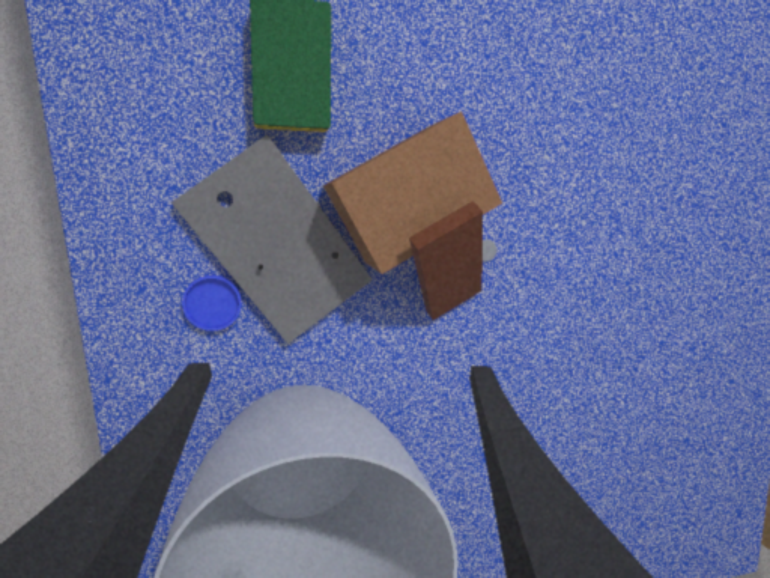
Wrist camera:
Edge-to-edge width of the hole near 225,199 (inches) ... 0.6 inches
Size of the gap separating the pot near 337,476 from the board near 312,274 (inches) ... 1.8 inches
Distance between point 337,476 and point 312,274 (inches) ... 9.3 inches
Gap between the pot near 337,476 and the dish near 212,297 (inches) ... 3.1 inches
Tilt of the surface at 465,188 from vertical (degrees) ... 90°
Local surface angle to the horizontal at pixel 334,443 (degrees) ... 89°
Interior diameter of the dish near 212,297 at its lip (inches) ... 2.0 inches
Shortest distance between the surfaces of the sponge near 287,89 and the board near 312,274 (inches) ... 0.2 inches
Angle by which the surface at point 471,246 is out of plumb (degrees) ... 45°
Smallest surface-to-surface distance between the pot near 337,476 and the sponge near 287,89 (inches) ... 9.7 inches
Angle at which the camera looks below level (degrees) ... 73°
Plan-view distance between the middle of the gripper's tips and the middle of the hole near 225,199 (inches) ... 3.0 inches
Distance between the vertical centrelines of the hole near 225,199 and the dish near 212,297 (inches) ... 4.0 inches
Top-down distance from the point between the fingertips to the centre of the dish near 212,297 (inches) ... 3.8 inches
